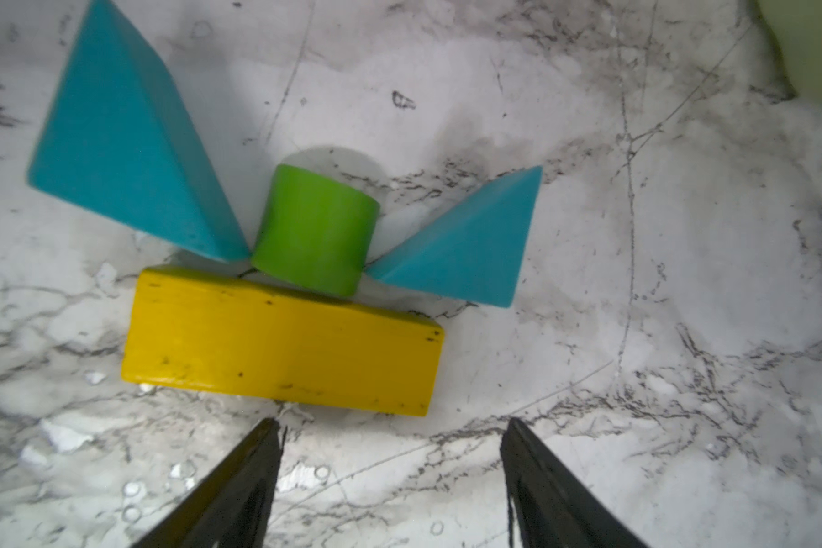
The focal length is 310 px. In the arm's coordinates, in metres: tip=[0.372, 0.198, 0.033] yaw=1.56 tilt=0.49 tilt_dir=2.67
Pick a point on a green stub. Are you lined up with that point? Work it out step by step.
Green stub: pixel (320, 218)
Going straight down, the gripper lands at: (386, 414)
Error right in the image ≈ -0.023 m
Error up in the image ≈ 0.064 m
Image right, in the arm's axes = (cos(yaw), sin(yaw)) = (cos(1.56), sin(1.56)) = (0.011, 1.000)
Image up, in the arm's axes = (-sin(yaw), cos(yaw)) = (-1.000, 0.011)
Move = error right × image right + error up × image up = -0.023 × (0.011, 1.000) + 0.064 × (-1.000, 0.011) = (-0.064, -0.022) m
Target = tip + move = (0.372, 0.198) + (-0.064, -0.022) = (0.308, 0.176) m
Length of the move = √((-0.064)² + (-0.022)²) = 0.068 m
Lined up (within 0.02 m)? 0.068 ≥ 0.02, so no
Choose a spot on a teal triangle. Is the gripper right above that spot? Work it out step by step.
Teal triangle: pixel (461, 259)
Going straight down, the gripper lands at: (386, 414)
Error right in the image ≈ 0.014 m
Error up in the image ≈ 0.053 m
Image right, in the arm's axes = (cos(yaw), sin(yaw)) = (cos(1.56), sin(1.56)) = (0.011, 1.000)
Image up, in the arm's axes = (-sin(yaw), cos(yaw)) = (-1.000, 0.011)
Move = error right × image right + error up × image up = 0.014 × (0.011, 1.000) + 0.053 × (-1.000, 0.011) = (-0.053, 0.015) m
Target = tip + move = (0.372, 0.198) + (-0.053, 0.015) = (0.319, 0.213) m
Length of the move = √((-0.053)² + 0.015²) = 0.055 m
Lined up (within 0.02 m)? 0.055 ≥ 0.02, so no
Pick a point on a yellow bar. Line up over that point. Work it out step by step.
Yellow bar: pixel (226, 335)
Going straight down, the gripper lands at: (386, 414)
Error right in the image ≈ -0.048 m
Error up in the image ≈ 0.033 m
Image right, in the arm's axes = (cos(yaw), sin(yaw)) = (cos(1.56), sin(1.56)) = (0.011, 1.000)
Image up, in the arm's axes = (-sin(yaw), cos(yaw)) = (-1.000, 0.011)
Move = error right × image right + error up × image up = -0.048 × (0.011, 1.000) + 0.033 × (-1.000, 0.011) = (-0.034, -0.048) m
Target = tip + move = (0.372, 0.198) + (-0.034, -0.048) = (0.338, 0.150) m
Length of the move = √((-0.034)² + (-0.048)²) = 0.059 m
Lined up before moving (within 0.02 m)? 0.059 ≥ 0.02, so no
